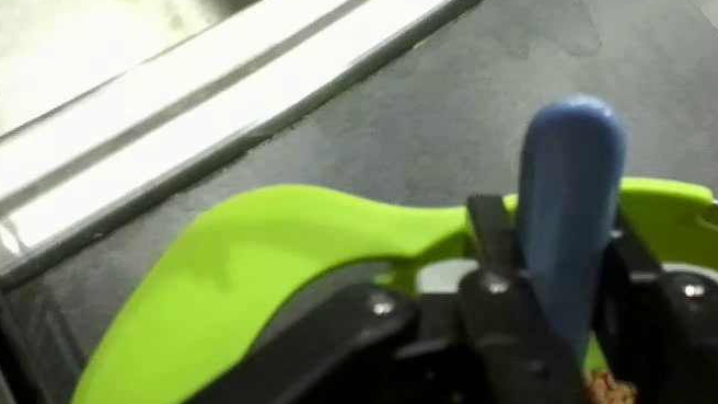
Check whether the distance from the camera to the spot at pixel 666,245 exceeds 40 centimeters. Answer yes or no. No
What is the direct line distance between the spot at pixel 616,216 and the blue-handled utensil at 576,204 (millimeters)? 13 millimeters
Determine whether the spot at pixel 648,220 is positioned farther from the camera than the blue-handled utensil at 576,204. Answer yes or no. Yes
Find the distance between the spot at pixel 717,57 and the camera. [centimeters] 29.7 centimeters
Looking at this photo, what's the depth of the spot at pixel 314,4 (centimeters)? 28.8 centimeters
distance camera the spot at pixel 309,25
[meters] 0.285 meters
